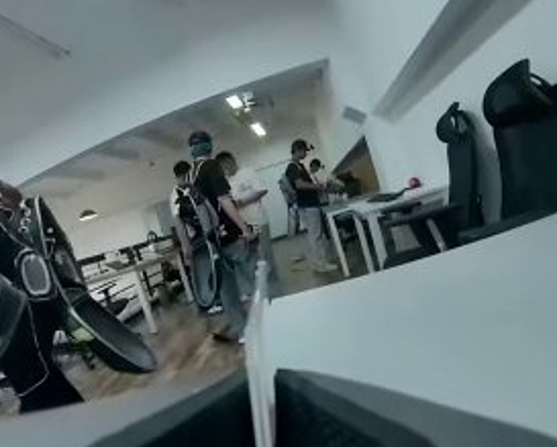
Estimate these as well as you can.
Seen from the camera, of the spot at pixel (329, 58) and the spot at pixel (5, 164) the further one is the spot at pixel (5, 164).
As the crow flies, the spot at pixel (290, 54) to the spot at pixel (62, 21) is 2.43 m.
In this image, the depth of the spot at pixel (288, 107) is roughly 4.60 m.
